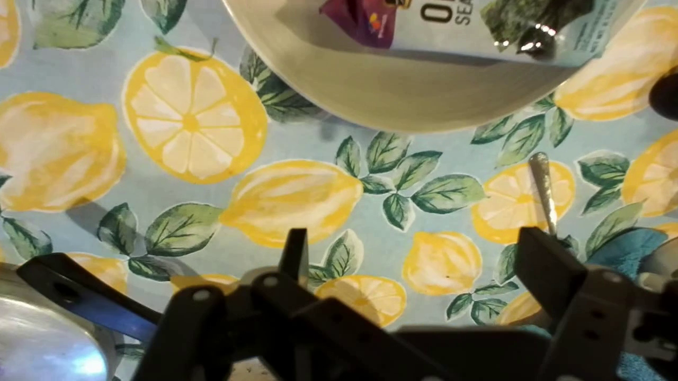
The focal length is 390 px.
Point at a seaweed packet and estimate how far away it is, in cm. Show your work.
Position in the image: (552, 32)
Edge pixels: (346, 33), (609, 33)
Apparent span = 609 - 346 = 263 px
Physical span ≈ 11.4 cm
Depth = focal length · physical span / apparent span = 390 · 11.4 / 263 = 16.9 cm
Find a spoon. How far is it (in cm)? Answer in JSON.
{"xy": [540, 159], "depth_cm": 26.6}
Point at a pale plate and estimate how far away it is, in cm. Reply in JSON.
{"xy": [394, 91], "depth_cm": 20.6}
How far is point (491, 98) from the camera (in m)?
0.208
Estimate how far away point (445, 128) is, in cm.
20.8
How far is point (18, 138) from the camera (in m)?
0.209
